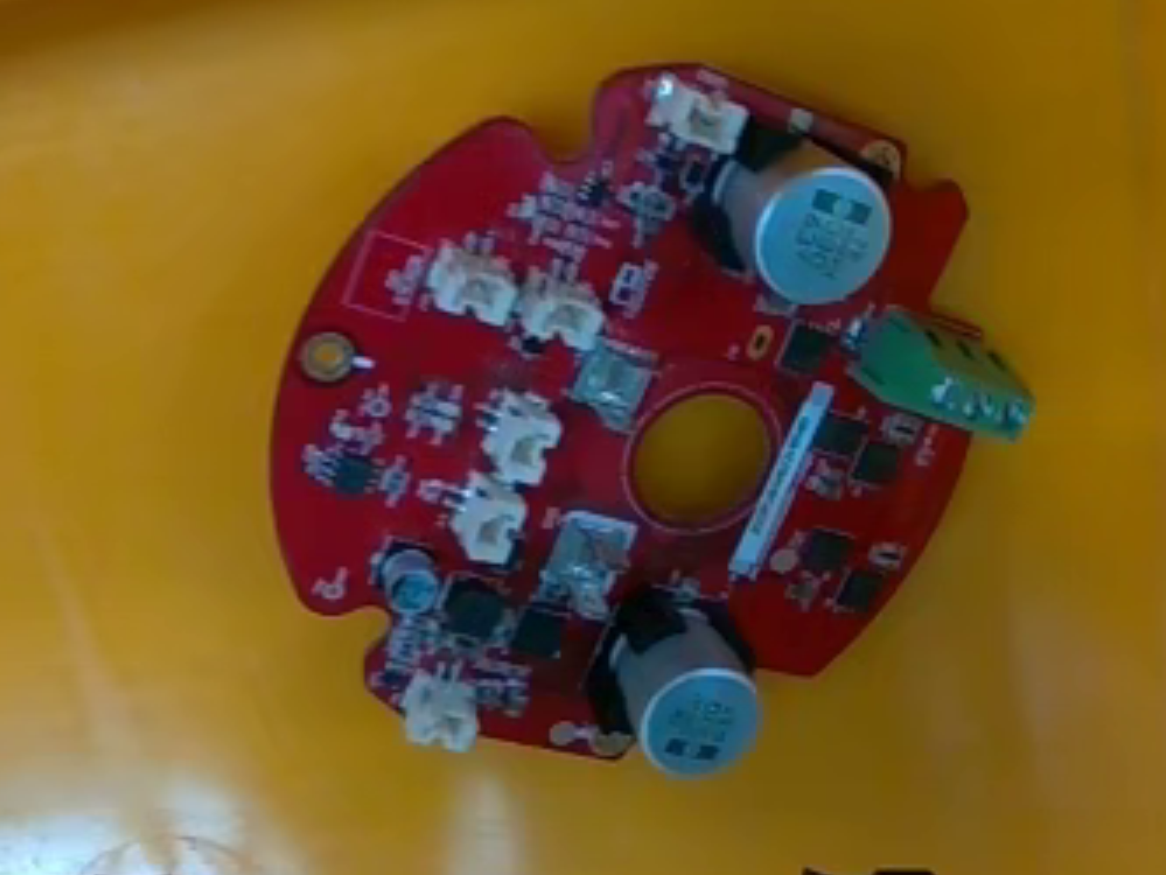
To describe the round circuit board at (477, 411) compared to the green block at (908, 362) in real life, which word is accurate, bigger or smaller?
bigger

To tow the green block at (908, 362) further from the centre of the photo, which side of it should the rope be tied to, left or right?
right

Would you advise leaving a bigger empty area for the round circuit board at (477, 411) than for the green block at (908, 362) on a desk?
yes

